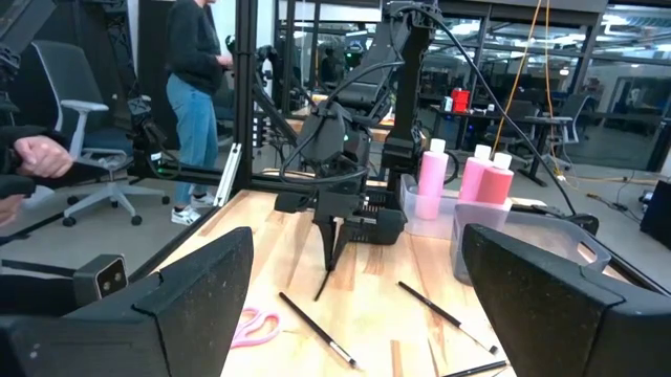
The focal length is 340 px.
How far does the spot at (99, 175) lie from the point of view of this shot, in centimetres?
Around 287.2 centimetres
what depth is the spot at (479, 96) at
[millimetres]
Around 3676 millimetres
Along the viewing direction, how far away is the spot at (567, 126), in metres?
Around 3.628 metres
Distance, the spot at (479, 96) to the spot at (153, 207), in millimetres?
Around 3364 millimetres
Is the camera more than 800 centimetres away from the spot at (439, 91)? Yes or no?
No
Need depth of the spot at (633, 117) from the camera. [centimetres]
Around 415.7 centimetres
